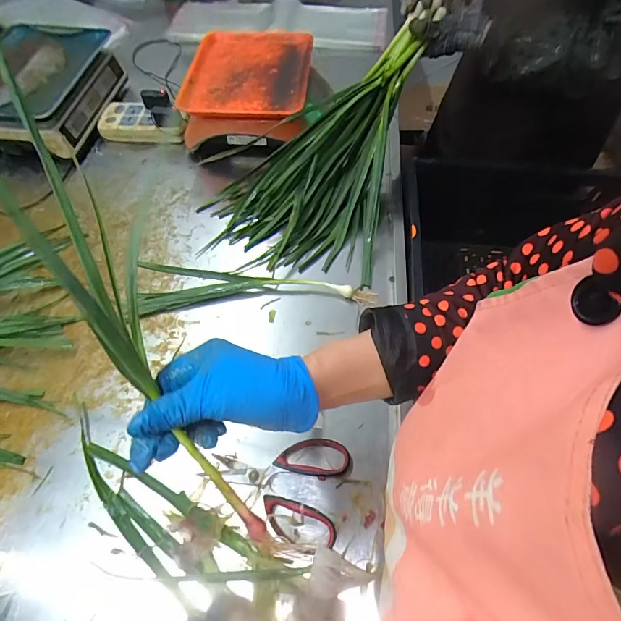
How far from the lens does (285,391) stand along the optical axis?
0.30 metres

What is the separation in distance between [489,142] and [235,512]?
0.80 meters

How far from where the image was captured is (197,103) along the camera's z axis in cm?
72.2

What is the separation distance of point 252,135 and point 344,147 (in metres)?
0.19

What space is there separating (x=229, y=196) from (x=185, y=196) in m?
0.09

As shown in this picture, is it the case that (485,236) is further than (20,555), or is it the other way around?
(485,236)

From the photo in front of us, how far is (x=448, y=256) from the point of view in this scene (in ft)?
3.11

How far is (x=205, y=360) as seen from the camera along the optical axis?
308 mm

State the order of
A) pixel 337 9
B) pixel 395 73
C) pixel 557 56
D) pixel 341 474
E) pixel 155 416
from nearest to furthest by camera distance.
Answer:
pixel 155 416, pixel 341 474, pixel 557 56, pixel 395 73, pixel 337 9

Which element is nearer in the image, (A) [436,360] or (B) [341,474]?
(A) [436,360]

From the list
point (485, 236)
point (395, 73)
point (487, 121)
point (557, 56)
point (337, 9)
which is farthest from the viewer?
point (337, 9)

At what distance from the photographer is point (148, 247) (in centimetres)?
71.1

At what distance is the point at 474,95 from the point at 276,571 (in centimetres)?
81.4

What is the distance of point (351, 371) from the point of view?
0.33m

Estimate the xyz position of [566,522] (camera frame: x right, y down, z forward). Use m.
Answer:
(0.086, 0.071, 0.138)

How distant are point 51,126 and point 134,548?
72.6cm

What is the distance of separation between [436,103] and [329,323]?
1245mm

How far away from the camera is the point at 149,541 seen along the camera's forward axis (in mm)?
469

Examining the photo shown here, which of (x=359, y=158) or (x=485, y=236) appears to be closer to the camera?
(x=359, y=158)

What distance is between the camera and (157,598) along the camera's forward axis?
1.425ft

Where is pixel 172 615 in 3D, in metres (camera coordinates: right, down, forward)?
(-0.143, 0.316, 0.423)

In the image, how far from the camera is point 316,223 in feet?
2.39

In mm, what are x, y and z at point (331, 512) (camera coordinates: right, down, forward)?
(24, 238, 481)
